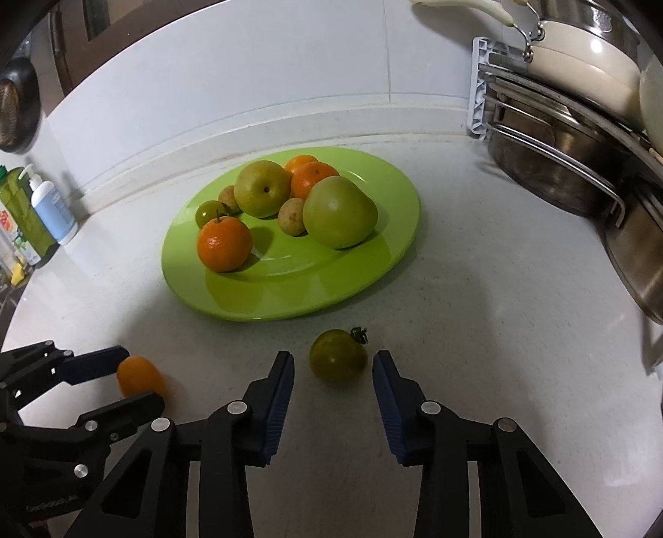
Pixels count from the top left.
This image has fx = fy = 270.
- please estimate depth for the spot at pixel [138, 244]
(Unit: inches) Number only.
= 9.7
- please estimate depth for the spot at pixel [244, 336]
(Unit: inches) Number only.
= 6.1
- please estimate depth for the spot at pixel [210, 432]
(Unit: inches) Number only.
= 2.4
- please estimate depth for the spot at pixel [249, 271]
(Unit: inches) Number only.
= 7.3
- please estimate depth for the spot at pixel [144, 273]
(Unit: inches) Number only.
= 8.3
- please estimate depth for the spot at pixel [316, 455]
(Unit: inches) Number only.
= 4.2
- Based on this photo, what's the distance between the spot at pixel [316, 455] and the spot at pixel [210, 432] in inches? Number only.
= 2.7
